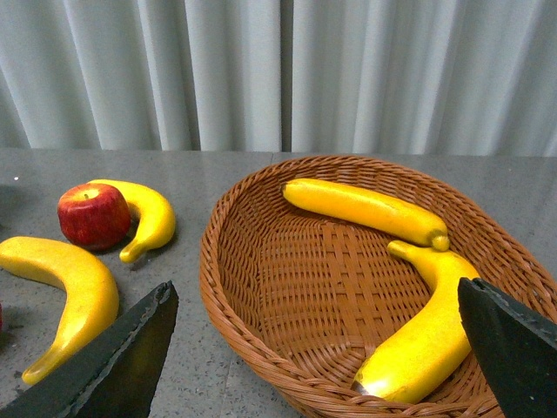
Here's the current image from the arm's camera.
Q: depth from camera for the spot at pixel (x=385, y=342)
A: 22.5 centimeters.
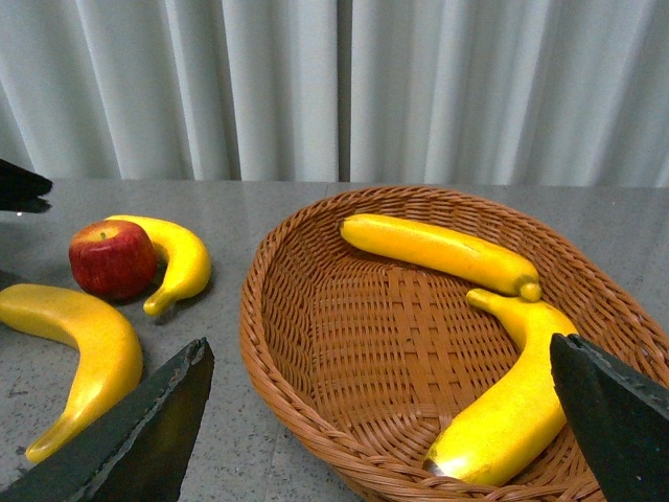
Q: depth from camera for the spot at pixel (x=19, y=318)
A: 32.4 centimeters.
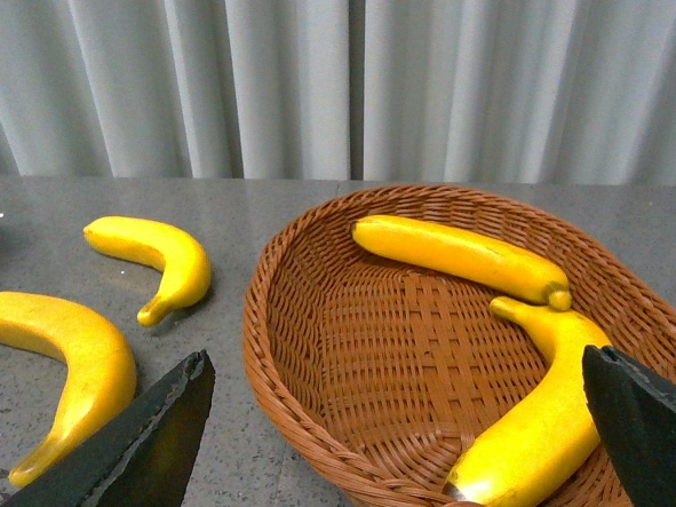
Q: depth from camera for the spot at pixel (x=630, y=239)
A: 48.9 centimeters.
